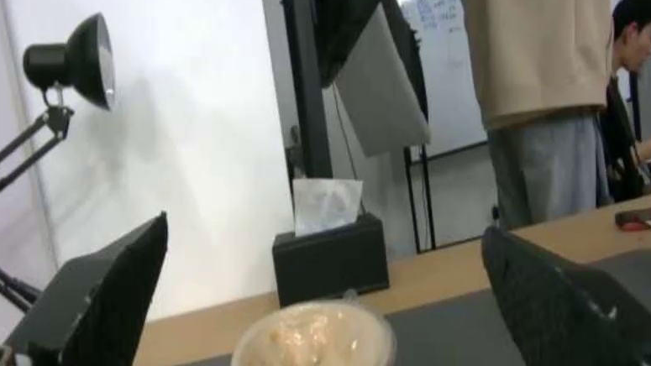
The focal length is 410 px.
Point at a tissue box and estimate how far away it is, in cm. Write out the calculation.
Position in the image: (324, 264)
Edge pixels: (275, 269), (385, 249)
Size in the image = √((385 − 275)² + (269 − 249)²) = 112 px
Physical size ≈ 19.1 cm
Depth = focal length × physical size ÷ size in the image = 410 × 19.1 ÷ 112 = 69.9 cm
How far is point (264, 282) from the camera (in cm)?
87.0
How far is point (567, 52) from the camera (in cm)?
109.0
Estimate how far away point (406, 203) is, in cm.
287.7
